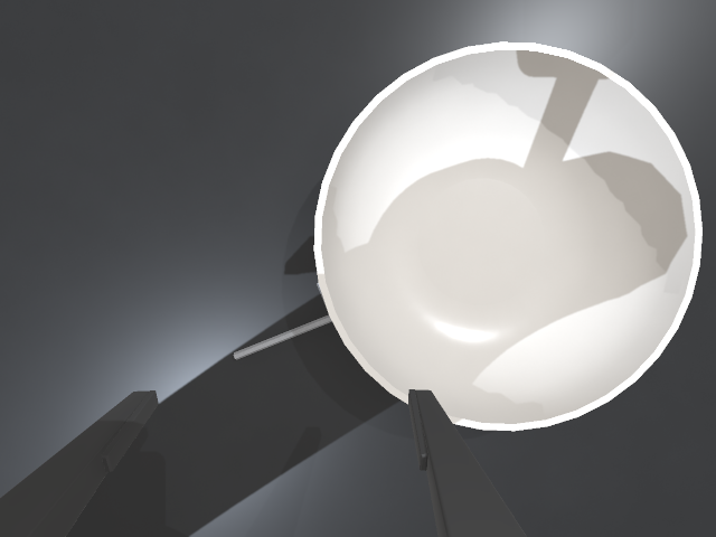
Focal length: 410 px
<question>How far is the bowl at pixel [508, 235] away from the hex key at pixel [283, 336]? No need to be exact. Reply in plain English.</question>
<answer>Looks like 5 inches.</answer>
<question>Figure out whether the hex key at pixel [283, 336] or the spot at pixel [563, 59] is nearer the camera. Reply in plain English.</question>
<answer>The spot at pixel [563, 59] is closer.</answer>
<question>Guess how far the bowl at pixel [508, 235] is from the lens. No need to be exact. Reply in plain English.</question>
<answer>I'd estimate 8 inches.</answer>
